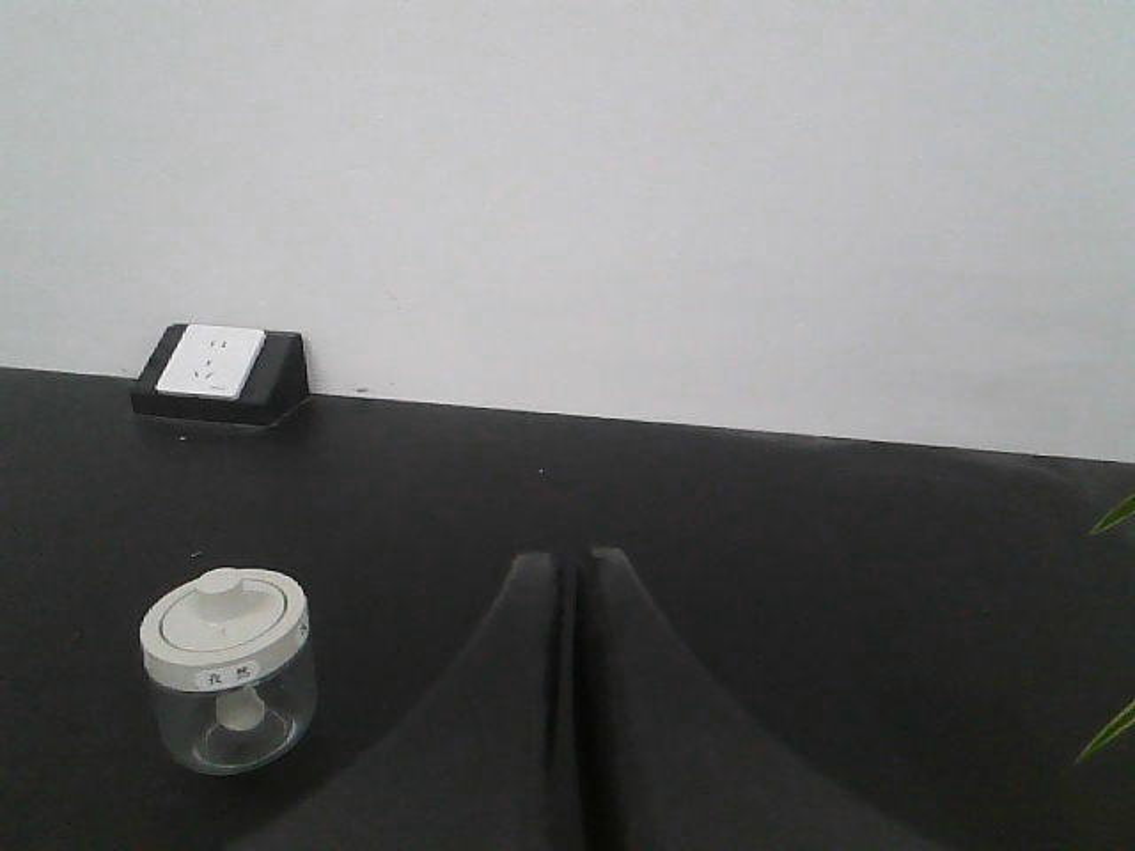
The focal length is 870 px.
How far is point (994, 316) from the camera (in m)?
0.786
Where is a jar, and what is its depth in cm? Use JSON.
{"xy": [229, 667], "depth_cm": 42.4}
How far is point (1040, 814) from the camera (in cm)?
44.9
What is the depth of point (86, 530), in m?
0.678
